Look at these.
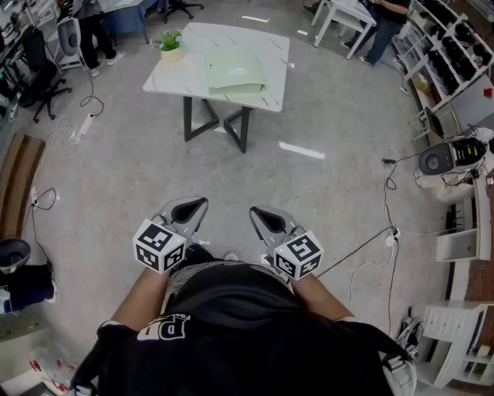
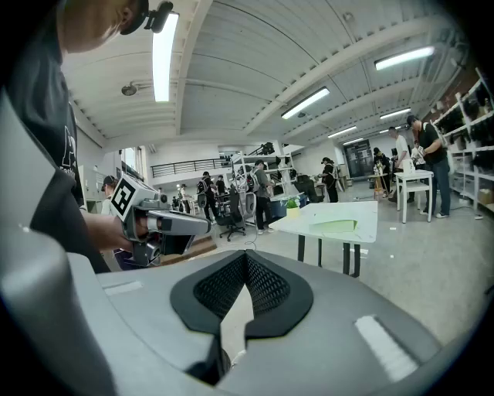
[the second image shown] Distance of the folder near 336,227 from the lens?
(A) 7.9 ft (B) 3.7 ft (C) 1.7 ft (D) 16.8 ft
C
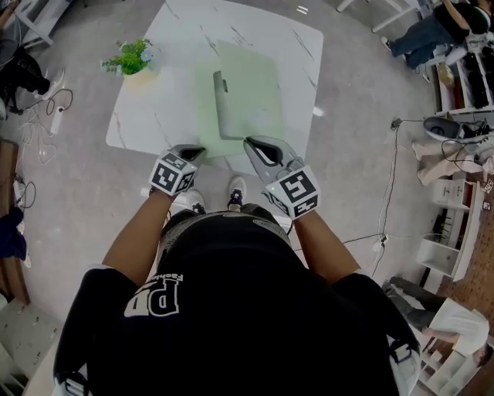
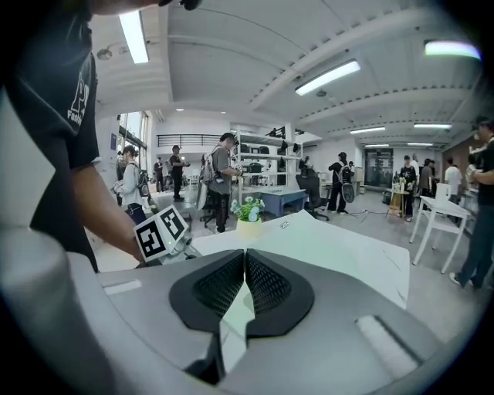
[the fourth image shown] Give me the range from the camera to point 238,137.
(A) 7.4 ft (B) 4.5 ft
A
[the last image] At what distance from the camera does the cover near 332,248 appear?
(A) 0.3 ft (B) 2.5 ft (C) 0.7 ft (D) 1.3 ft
D
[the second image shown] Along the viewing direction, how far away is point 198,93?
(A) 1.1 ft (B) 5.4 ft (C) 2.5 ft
B
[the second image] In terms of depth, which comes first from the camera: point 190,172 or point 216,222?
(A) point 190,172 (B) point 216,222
B
